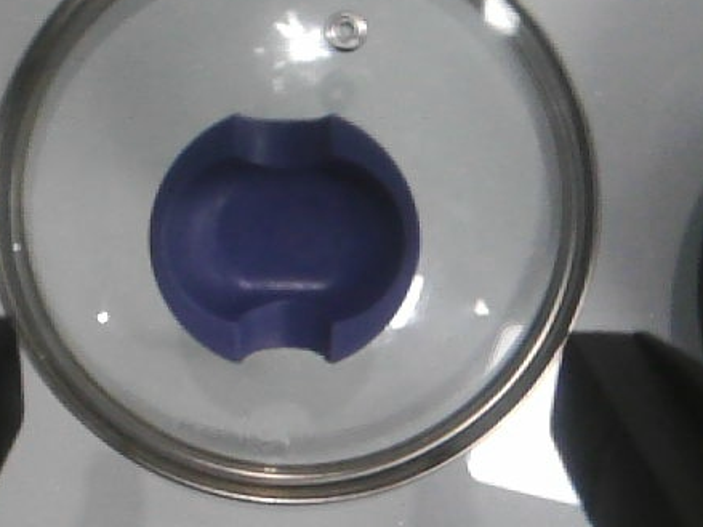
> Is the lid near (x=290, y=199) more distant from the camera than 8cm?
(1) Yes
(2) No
1
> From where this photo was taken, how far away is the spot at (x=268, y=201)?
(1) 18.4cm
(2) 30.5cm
1
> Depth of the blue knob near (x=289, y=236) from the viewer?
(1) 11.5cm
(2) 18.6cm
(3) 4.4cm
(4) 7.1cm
2
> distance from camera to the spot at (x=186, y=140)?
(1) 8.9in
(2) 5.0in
1
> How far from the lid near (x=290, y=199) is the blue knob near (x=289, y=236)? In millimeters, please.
9mm.
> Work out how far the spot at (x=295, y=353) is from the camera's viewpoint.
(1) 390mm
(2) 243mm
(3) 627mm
2
